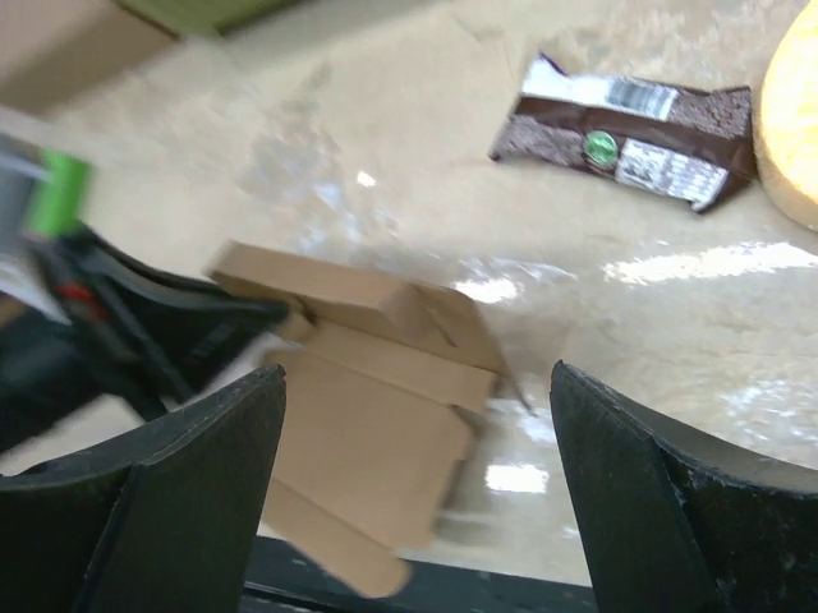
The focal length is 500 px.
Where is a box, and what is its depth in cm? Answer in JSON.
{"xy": [396, 369], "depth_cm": 30.7}
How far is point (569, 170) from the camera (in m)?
0.270
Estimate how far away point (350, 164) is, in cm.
34.5
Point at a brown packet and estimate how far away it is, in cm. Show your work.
Pixel: (674, 141)
Opposite edges: (510, 116), (754, 154)
Apparent span = √((754 - 510)² + (154 - 116)²) = 247 px
Physical span ≈ 11.5 cm
Distance = focal length · physical span / apparent span = 500 · 11.5 / 247 = 23.3 cm
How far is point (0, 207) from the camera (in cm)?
18.9
